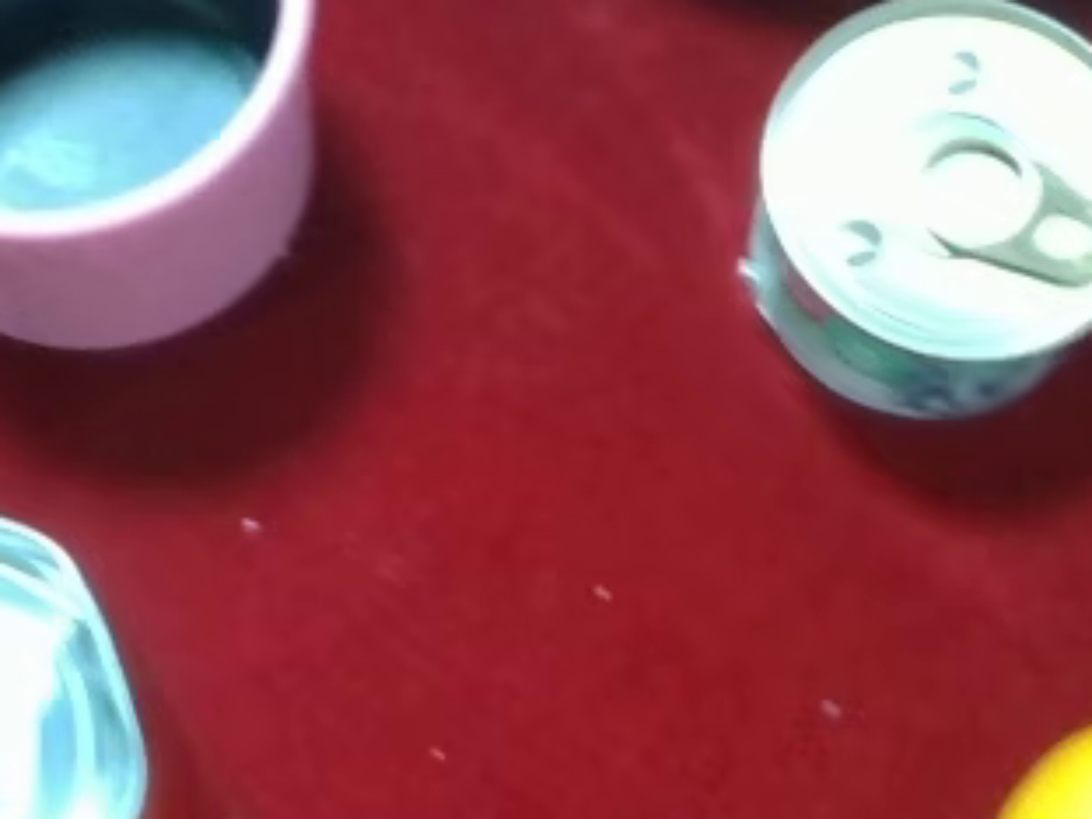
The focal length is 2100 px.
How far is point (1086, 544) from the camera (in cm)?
37.7
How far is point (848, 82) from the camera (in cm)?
36.2
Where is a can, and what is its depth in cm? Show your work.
Position in the image: (960, 169)
Edges: (801, 59), (1081, 339)
Apparent size = √((1081 - 801)² + (339 - 59)²) = 396 px
Actual size ≈ 6.8 cm
Depth = focal length × actual size / apparent size = 2100 × 6.8 / 396 = 36.1 cm
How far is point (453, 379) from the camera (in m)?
0.383
